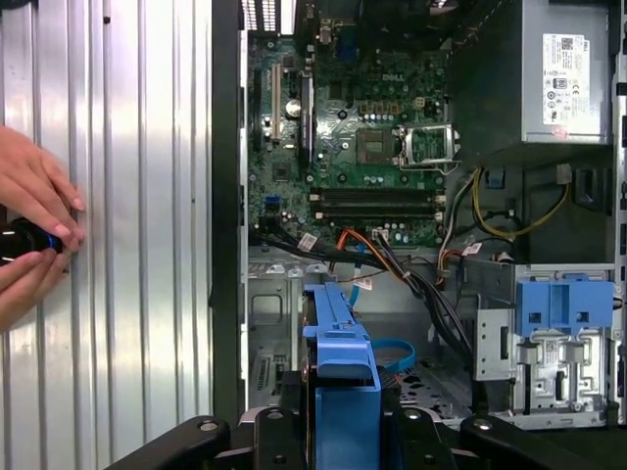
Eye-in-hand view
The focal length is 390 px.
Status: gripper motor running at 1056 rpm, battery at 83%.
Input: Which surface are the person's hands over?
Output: The ridged silver metal surface
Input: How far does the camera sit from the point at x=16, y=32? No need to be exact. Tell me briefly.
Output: About 45 cm.
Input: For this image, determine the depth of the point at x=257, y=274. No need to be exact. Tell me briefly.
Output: That's 32 cm.
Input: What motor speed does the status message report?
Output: The gripper motor is reported as running at 1056 rpm.
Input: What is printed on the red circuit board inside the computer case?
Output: The circuit board is actually green, and it has DELL printed on it.
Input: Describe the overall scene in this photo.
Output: An open desktop computer case lies under the camera, showing its circuit board, wiring and a metal box with a white label. Blue gripper fingers reach in from the bottom edge. On the left, a person's hands hold a dark object over a ridged metallic surface.
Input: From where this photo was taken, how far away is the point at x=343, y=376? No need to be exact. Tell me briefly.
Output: That's 13 cm.
